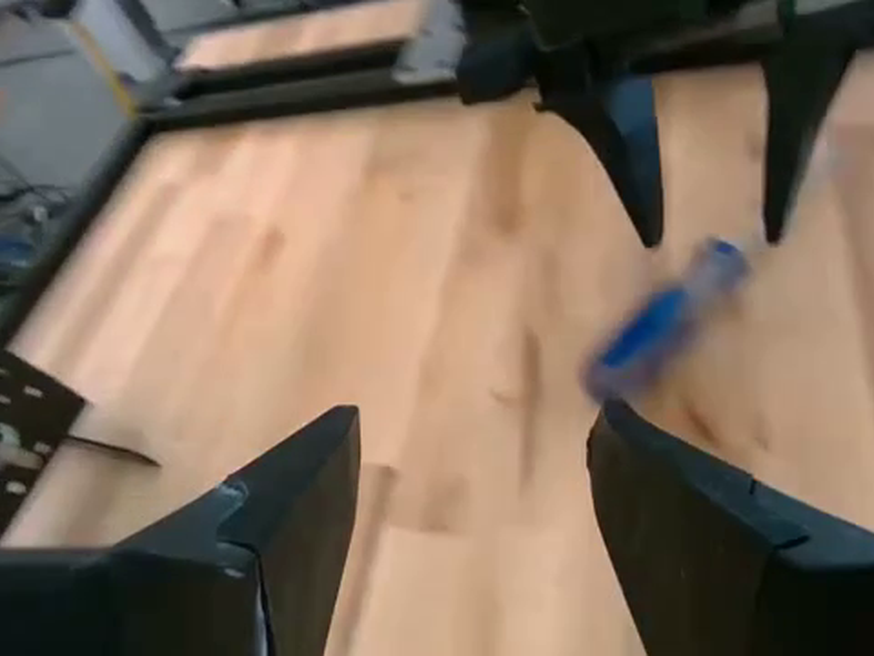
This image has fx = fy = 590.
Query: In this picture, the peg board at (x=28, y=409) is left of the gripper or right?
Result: Left
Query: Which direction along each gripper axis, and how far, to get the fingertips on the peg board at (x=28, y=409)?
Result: 9.5 inches to the left; 4.0 inches down; 8.2 inches forward
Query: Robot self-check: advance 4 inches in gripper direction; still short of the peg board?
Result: Yes
